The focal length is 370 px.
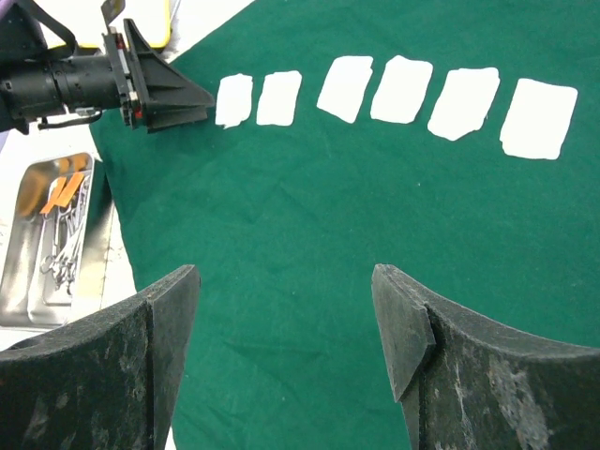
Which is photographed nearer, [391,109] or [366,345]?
[366,345]

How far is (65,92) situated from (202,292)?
25.2 centimetres

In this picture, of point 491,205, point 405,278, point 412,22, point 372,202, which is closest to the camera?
point 405,278

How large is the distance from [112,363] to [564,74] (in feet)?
1.356

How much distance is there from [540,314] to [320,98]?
1.004ft

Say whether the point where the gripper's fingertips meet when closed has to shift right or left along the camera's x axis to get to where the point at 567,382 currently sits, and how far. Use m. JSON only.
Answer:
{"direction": "right", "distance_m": 0.042}

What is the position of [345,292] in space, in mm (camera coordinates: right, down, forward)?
(43, 65, 362)

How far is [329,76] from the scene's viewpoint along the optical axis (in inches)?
16.76

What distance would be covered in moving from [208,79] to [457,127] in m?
0.326

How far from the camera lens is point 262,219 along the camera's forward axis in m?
0.416

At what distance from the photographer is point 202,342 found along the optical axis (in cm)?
40.9

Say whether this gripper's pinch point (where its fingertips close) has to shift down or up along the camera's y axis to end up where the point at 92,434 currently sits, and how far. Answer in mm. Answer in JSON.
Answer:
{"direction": "down", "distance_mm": 23}

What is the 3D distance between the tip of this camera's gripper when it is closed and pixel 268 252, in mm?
256

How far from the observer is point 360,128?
0.397 metres

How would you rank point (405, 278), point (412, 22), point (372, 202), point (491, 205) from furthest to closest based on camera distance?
point (412, 22) → point (372, 202) → point (491, 205) → point (405, 278)

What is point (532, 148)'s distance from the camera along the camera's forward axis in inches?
12.91

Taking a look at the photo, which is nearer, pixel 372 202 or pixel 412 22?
pixel 372 202

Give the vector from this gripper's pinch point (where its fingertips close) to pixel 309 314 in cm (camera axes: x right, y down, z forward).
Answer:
(1.5, 7.0, 22.1)

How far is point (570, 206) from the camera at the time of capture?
30.8 centimetres

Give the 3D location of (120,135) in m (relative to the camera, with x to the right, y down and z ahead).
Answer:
(-0.262, -0.132, 0.530)

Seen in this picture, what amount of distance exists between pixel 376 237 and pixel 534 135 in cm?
16.9

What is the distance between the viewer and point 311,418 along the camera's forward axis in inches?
13.63

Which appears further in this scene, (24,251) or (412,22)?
(24,251)

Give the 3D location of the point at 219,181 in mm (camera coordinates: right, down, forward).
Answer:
(-100, -55, 450)

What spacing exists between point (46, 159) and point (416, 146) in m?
0.523

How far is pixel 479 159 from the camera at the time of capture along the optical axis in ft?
1.127

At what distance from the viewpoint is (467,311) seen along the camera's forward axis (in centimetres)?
9.4
